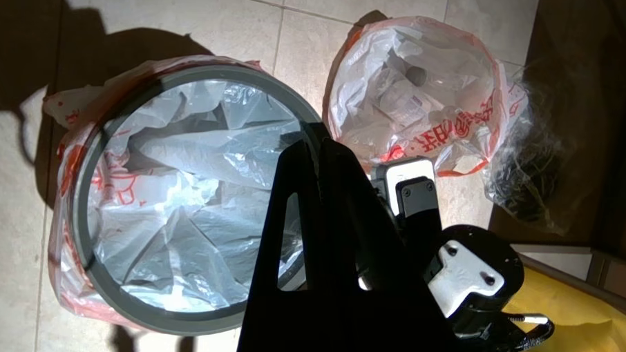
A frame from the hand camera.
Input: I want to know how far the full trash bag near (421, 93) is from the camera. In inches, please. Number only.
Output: 28.6
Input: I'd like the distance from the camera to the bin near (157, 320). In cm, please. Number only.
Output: 39.5
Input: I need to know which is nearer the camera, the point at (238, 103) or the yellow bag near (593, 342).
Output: point at (238, 103)
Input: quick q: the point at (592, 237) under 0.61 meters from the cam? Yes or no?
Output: no
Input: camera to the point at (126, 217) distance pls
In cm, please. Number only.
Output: 39.4
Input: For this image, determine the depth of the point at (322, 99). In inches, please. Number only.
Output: 29.5
